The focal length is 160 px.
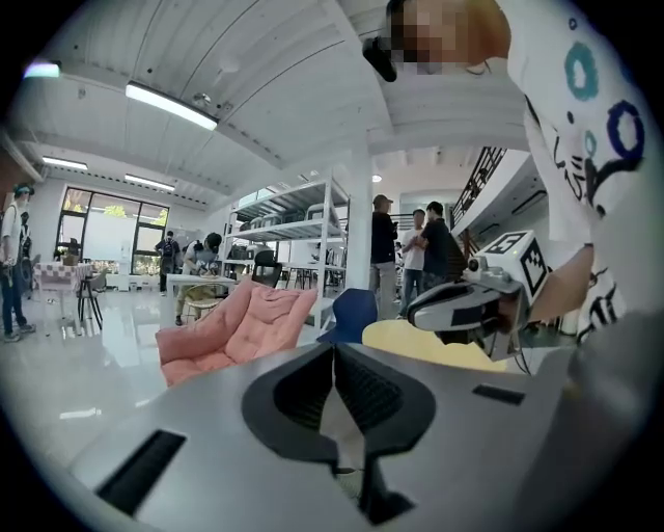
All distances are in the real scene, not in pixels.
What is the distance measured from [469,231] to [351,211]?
4.965 meters

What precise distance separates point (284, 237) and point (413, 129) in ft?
7.684

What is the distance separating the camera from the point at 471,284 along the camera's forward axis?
0.554 ft

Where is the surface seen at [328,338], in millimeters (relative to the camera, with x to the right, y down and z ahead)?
(-20, 628, 1257)

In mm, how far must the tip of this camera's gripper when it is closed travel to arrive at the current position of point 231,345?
1022

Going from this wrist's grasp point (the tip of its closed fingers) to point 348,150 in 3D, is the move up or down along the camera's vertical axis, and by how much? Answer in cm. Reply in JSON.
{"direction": "up", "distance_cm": 167.6}

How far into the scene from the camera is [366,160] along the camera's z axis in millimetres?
1737

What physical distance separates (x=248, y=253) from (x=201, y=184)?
2573 mm

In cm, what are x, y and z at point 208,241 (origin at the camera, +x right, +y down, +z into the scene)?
(-156.0, -29.2, 167.9)

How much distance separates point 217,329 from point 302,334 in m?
1.235

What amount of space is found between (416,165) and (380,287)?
7872 mm

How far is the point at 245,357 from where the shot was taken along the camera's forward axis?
74.6 cm

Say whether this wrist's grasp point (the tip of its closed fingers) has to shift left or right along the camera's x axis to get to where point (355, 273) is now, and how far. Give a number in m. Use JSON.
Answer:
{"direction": "right", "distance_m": 0.267}

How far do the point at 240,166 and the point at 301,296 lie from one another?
3286mm

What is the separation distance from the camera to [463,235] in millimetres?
4453

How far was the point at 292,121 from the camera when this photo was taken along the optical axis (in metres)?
1.654

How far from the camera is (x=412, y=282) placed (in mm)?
2248

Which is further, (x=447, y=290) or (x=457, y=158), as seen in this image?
(x=457, y=158)

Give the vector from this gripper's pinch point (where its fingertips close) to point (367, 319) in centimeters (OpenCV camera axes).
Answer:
(33.4, 45.5, 126.6)

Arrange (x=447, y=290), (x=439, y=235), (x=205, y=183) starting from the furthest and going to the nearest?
(x=205, y=183), (x=439, y=235), (x=447, y=290)

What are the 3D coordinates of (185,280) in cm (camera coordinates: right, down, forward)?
(-171.6, 18.3, 144.4)

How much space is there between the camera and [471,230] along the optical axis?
13.498ft

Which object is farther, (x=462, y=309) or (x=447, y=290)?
(x=447, y=290)

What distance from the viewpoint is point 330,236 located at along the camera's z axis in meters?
2.108

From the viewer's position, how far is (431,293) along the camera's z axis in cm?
19.7

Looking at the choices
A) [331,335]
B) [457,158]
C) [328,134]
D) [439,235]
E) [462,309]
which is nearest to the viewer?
[462,309]
